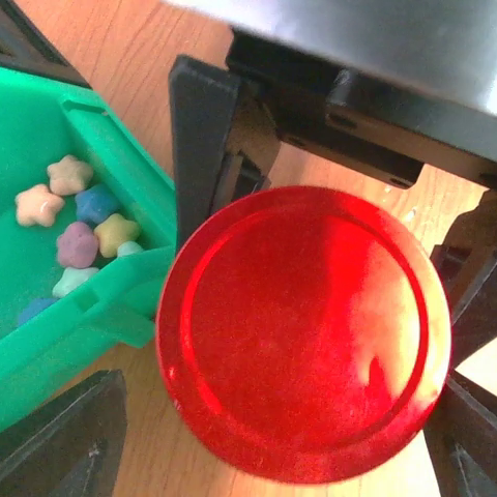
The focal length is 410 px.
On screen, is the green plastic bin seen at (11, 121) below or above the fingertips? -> In the image, the green plastic bin seen at (11, 121) is above the fingertips.
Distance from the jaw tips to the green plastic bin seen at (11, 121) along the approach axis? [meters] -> Around 0.119 m to go.
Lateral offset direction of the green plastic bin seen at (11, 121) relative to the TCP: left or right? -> I'm going with left.
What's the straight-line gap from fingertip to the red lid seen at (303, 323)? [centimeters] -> The red lid seen at (303, 323) is 2.4 cm away.
